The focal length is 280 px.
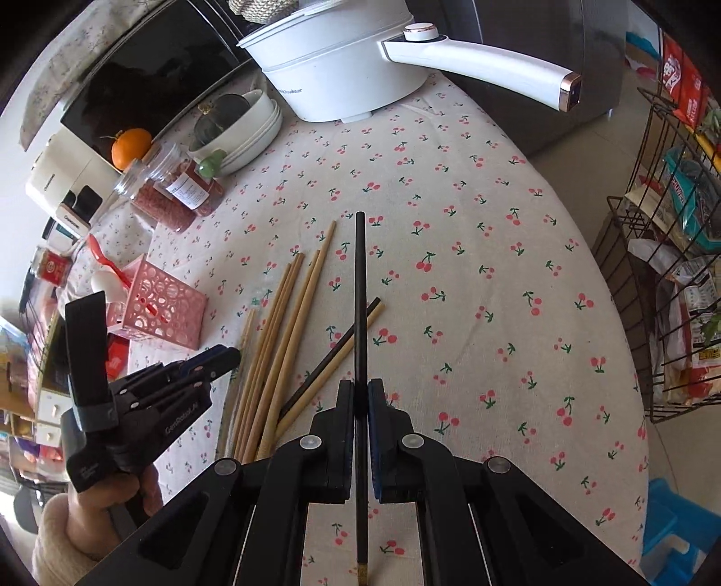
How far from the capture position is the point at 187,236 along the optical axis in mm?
355

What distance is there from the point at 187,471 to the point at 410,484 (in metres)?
0.283

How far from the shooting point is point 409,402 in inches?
7.01

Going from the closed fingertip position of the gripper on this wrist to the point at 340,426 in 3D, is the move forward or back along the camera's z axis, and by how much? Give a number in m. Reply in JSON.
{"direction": "back", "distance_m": 0.040}

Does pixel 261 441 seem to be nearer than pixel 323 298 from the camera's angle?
Yes

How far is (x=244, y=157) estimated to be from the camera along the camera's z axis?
331 mm

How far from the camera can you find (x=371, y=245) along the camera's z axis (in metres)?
0.232

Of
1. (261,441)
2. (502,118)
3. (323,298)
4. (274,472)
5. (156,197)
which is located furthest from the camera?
(502,118)

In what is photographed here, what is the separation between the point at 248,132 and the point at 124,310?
0.288m

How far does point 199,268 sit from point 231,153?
17.3cm

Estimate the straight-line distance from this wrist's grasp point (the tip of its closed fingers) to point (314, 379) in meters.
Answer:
0.087

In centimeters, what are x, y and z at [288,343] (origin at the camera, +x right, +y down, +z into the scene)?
(-6.1, 2.2, 22.1)

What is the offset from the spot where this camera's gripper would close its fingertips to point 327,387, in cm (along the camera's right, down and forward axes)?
(-2.7, 1.6, 7.3)

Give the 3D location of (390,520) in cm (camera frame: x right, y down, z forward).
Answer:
(1.9, 13.8, 15.0)

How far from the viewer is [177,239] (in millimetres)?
366

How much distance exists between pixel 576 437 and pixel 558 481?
0.031 meters

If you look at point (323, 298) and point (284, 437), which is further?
point (323, 298)

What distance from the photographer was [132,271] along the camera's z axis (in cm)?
22.0

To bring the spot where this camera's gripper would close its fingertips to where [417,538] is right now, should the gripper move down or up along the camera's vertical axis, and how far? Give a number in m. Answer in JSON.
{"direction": "down", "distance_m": 0.110}

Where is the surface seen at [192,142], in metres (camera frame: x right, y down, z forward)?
(-0.270, -0.278, 0.315)

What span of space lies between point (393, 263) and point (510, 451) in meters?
0.164

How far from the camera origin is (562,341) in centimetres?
15.0

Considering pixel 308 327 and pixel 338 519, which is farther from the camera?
pixel 308 327

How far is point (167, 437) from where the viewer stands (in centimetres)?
12.5

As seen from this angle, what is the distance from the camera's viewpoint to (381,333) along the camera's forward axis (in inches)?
7.99

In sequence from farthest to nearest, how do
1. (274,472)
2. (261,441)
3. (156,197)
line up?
(156,197), (261,441), (274,472)

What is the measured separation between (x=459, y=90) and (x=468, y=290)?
30.5 cm
